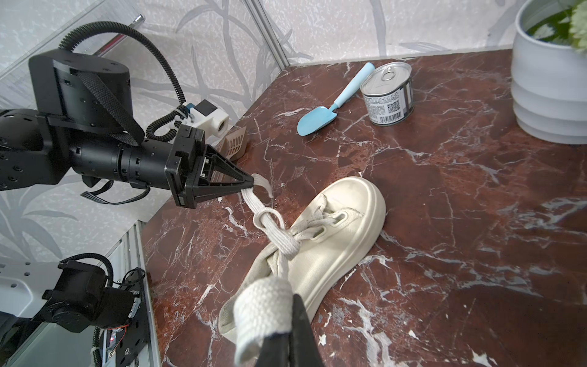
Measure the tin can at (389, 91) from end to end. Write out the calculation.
True size ≈ 9.7 cm
Endpoints: (381, 66), (399, 121)
Apparent size = √((399 − 381)² + (121 − 66)²) = 58 px
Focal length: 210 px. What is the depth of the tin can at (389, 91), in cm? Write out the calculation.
Distance from the camera = focal length × true size ÷ apparent size = 210 × 9.7 ÷ 58 = 35.1 cm
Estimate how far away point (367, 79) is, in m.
0.36
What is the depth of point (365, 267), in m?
0.26
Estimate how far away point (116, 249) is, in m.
0.64
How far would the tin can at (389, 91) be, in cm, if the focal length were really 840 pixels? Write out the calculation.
Distance from the camera = focal length × true size ÷ apparent size = 840 × 9.7 ÷ 58 = 140.5 cm
